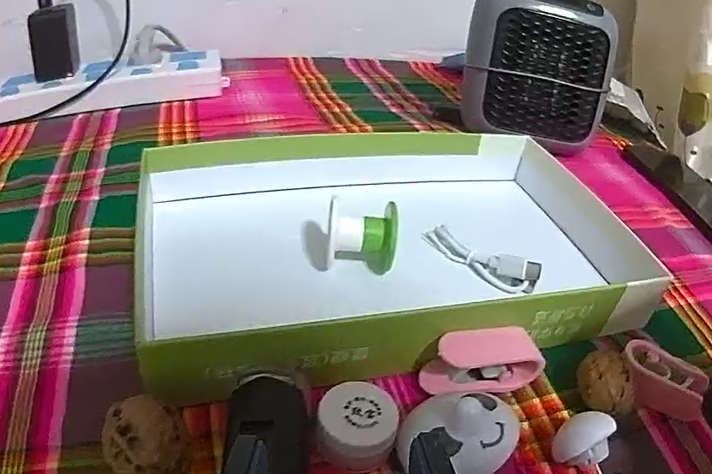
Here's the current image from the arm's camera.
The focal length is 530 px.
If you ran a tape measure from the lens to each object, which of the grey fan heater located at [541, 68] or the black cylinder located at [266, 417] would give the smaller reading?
the black cylinder
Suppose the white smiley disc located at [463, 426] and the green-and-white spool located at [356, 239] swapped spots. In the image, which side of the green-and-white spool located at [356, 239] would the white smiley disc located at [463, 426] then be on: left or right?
left
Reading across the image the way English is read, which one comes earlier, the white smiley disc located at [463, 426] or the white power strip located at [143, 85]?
the white power strip
